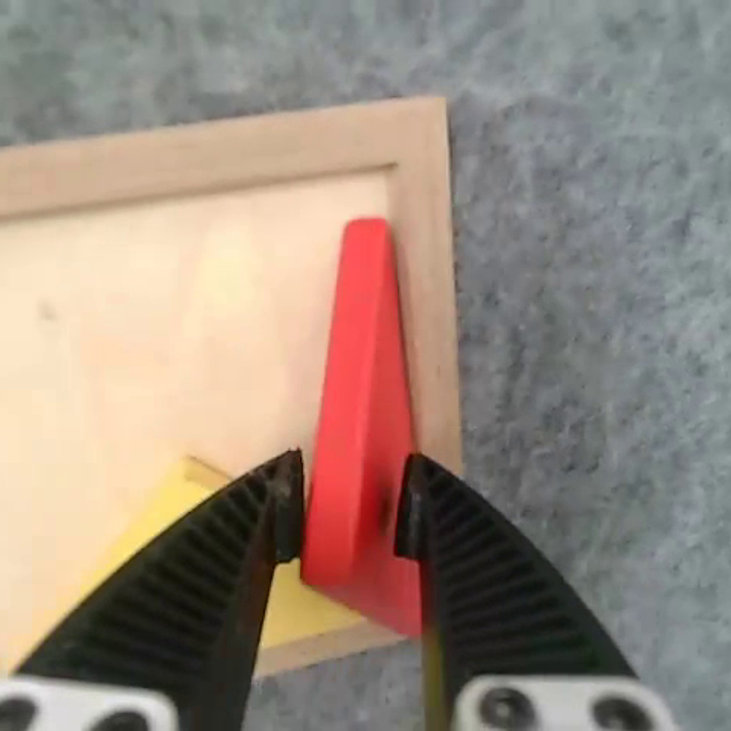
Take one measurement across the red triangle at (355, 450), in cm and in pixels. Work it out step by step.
Physical size ≈ 7.2 cm
Edges: (346, 228), (362, 613)
Size in pixels = √((362 − 346)² + (613 − 228)²) = 385 px
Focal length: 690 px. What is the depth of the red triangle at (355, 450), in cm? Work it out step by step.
Depth = focal length × physical size / size in pixels = 690 × 7.2 / 385 = 12.9 cm
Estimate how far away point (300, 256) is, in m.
0.138
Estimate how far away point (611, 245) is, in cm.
16.0
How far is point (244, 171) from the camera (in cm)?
12.6
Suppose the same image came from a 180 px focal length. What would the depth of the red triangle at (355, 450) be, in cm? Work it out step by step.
Depth = focal length × physical size / size in pixels = 180 × 7.2 / 385 = 3.4 cm
